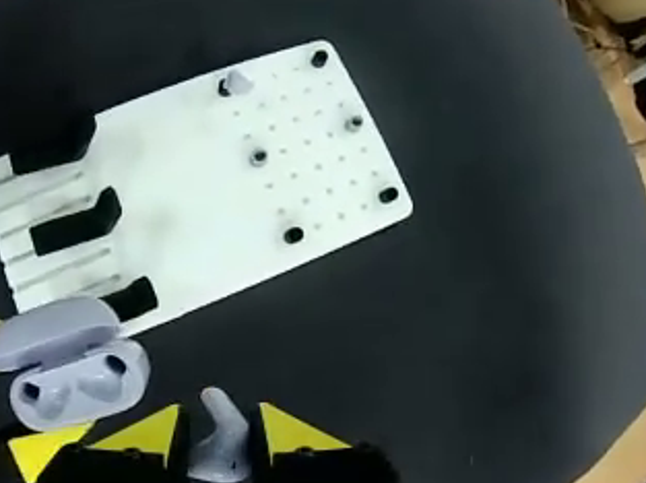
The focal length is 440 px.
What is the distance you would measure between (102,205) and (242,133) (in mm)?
114

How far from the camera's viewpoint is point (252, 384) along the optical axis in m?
0.290

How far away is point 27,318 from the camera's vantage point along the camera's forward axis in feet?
0.366

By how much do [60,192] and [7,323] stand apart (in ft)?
0.606

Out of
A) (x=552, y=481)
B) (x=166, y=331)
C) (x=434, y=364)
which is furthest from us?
(x=552, y=481)

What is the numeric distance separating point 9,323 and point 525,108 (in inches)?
17.74

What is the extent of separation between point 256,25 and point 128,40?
0.106 metres

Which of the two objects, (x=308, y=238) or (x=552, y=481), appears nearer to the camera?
(x=308, y=238)

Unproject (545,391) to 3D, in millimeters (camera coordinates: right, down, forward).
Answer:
(218, 136, 360)

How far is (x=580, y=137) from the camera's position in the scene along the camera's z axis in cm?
41.9

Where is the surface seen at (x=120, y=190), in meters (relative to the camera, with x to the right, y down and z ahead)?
(-0.137, -0.036, 0.276)

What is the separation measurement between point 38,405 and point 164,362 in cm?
16.1

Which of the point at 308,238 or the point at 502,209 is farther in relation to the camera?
the point at 502,209

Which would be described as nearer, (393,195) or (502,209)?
(393,195)

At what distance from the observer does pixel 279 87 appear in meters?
0.321

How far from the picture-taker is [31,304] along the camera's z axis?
9.70 inches

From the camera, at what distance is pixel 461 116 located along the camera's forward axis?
1.216ft

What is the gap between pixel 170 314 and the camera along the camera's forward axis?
27.4 centimetres

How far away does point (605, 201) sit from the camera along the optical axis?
1.369 ft

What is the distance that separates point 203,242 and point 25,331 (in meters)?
0.179

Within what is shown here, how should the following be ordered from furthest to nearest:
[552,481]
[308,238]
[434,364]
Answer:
[552,481] → [434,364] → [308,238]

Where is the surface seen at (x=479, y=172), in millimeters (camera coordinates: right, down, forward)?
(141, -60, 367)

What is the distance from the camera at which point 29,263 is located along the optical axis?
250 mm
